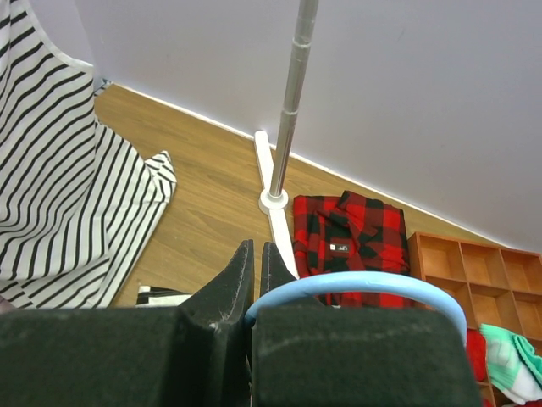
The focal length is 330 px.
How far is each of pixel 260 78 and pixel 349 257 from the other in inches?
15.55

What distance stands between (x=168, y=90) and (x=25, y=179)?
1.414ft

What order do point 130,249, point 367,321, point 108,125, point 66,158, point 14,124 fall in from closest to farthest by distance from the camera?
point 367,321, point 14,124, point 66,158, point 130,249, point 108,125

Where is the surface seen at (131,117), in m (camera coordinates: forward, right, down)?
(0.776, -0.333, -0.206)

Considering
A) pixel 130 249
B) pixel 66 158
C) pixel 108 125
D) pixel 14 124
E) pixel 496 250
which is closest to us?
pixel 14 124

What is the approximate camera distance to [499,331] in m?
0.53

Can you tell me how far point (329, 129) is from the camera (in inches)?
27.22

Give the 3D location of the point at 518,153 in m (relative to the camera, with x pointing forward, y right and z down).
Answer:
(0.568, 0.424, -0.089)

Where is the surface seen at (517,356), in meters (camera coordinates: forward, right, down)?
(0.507, 0.376, 0.233)

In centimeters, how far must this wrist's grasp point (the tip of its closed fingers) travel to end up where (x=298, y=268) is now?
46.6

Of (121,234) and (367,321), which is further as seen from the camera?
(121,234)

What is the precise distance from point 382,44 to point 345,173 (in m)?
0.30

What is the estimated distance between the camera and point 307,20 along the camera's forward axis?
14.27 inches

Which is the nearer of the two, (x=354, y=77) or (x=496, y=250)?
(x=354, y=77)

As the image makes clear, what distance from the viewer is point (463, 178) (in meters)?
0.65

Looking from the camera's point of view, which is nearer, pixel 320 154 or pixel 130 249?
pixel 130 249

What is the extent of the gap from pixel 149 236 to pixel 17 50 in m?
0.33

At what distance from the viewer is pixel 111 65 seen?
2.653 ft

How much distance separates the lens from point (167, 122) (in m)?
0.78

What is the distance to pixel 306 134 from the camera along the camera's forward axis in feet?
2.38

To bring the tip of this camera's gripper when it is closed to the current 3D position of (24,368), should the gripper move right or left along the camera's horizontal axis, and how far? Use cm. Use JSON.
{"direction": "left", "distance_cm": 1.7}

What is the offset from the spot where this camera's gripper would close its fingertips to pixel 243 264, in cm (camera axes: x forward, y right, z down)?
(-3.8, -0.4, 0.0)

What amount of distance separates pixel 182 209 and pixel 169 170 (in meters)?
0.09

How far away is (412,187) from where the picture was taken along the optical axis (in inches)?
28.22

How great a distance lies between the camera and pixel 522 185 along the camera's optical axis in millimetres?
608

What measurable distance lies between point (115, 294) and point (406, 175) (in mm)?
601

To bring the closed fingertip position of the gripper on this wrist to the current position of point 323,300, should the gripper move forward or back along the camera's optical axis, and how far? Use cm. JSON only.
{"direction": "forward", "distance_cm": 41.5}
